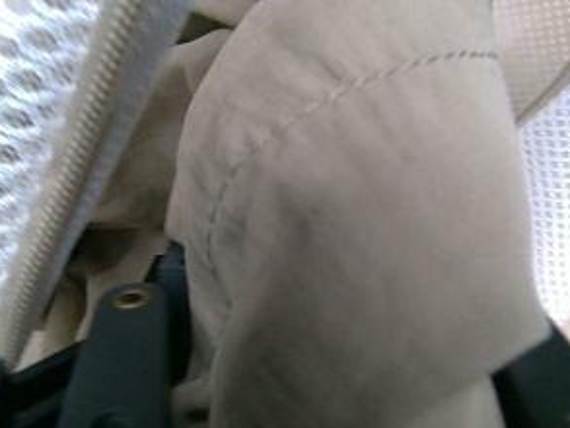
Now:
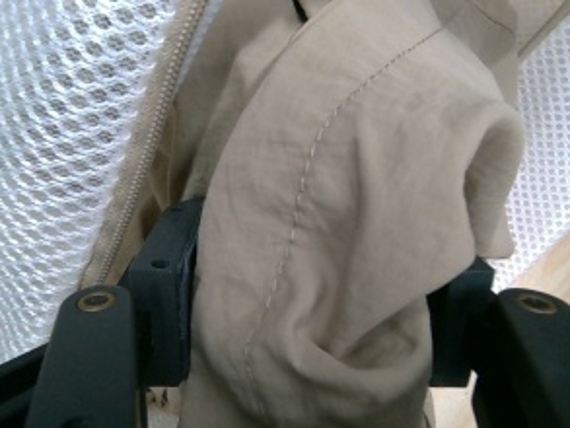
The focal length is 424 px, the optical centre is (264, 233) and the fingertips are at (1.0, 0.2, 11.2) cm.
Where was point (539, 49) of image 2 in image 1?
[537, 119]
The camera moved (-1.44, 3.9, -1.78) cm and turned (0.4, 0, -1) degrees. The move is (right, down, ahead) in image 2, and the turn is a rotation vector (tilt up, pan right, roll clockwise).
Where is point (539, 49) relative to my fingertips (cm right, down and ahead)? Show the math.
Same point in image 1: (537, 119)
Lens distortion: small
Without the rotation = (537, 119) rotated by (-0.4, 0, 1) degrees = (538, 127)
Parallax in y = 127 - 49 = 78 px
Pixels from centre = 127 - 233 = -106 px
Depth = (focal length * move down - pixels from centre * move ahead) / parallax = (424 * 3.9 - (-106) * (-1.78)) / 78 = (1653.6 - 188.68) / 78 = 1464.92 / 78 = 18.8 cm
Right of the camera: about 12.4 cm
Down from the camera: about -8.2 cm
From the fingertips = (right, down, depth) - fingertips = (12.4, -8.2, 18.8) - (1.0, 0.2, 11.2) = (11.4, -8.4, 7.6) cm
If I closed now, would that point be between the fingertips? no
